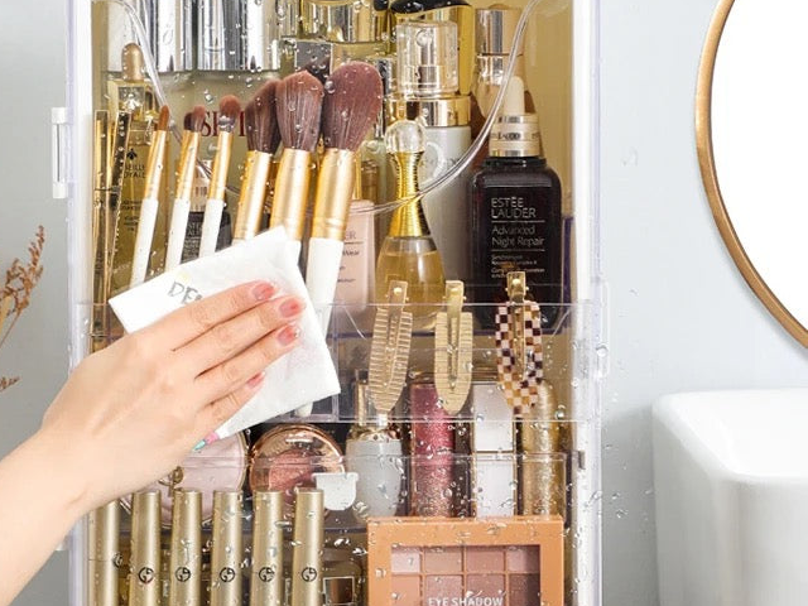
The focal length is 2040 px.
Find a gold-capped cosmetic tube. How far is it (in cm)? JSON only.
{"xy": [144, 605], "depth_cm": 98.9}
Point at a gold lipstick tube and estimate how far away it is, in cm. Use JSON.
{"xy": [186, 604], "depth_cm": 98.7}
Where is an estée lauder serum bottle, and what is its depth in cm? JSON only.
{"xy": [515, 212], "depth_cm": 100.9}
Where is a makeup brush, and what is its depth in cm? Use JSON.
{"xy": [338, 174], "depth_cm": 98.0}
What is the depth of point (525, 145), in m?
1.02
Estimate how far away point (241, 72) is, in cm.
102.1
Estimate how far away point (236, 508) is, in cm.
98.7
